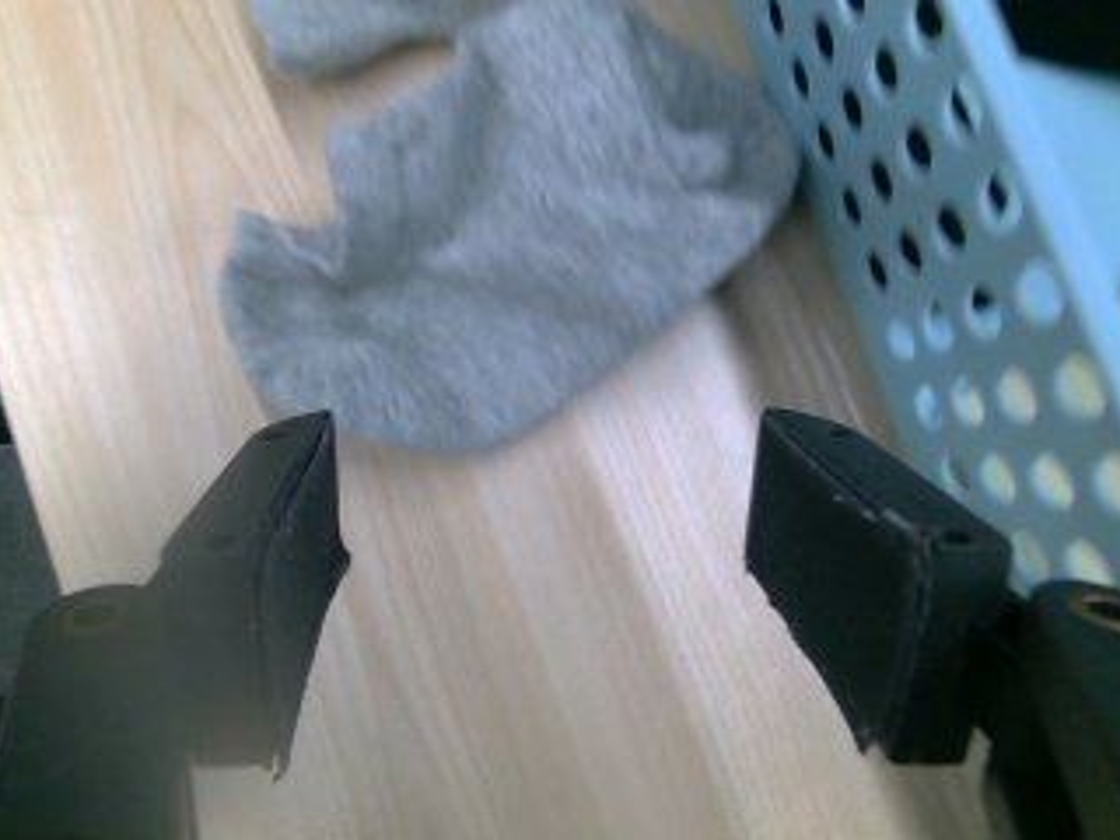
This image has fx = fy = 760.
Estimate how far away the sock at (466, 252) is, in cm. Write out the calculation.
True span: about 13.5 cm
Opposite edges: (270, 398), (715, 70)
Apparent span = sqrt((715 - 270)^2 + (398 - 70)^2) = 553 px
Depth = focal length * true span / apparent span = 760 * 13.5 / 553 = 18.6 cm
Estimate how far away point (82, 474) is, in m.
0.192
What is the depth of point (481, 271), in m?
0.188
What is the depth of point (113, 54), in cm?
20.0
